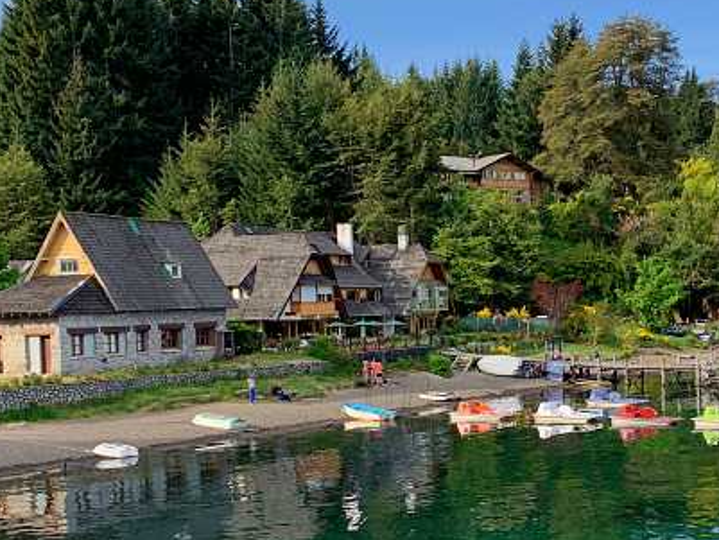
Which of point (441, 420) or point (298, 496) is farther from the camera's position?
point (441, 420)

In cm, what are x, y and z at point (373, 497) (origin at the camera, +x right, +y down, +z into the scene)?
(66, 1040, 4933)

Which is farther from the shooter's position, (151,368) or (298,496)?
(151,368)

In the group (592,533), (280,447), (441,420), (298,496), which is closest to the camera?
(592,533)

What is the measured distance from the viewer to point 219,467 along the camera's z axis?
57.2 m

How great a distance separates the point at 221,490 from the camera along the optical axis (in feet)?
168

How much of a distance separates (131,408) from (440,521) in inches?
1288

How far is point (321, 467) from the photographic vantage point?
188ft

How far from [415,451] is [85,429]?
19.9 meters

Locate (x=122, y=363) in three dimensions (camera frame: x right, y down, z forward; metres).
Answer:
(-16.76, 6.64, 77.36)

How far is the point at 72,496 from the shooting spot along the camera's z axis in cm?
5002

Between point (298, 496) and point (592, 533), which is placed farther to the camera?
point (298, 496)

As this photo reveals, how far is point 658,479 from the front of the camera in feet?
171

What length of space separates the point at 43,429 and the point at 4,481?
10770 mm

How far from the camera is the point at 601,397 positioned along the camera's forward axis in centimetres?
7725

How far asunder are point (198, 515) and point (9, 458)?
1556 cm

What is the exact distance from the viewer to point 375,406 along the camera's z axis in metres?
78.2

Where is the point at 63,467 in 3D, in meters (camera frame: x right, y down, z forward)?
(-15.38, 10.28, 56.61)

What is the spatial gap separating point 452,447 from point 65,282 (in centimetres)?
3088

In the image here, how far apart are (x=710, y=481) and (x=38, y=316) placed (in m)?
44.0

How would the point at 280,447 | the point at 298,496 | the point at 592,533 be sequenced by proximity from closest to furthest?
the point at 592,533
the point at 298,496
the point at 280,447

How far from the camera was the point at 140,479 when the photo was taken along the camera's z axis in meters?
53.9

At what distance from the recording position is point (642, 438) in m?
65.1
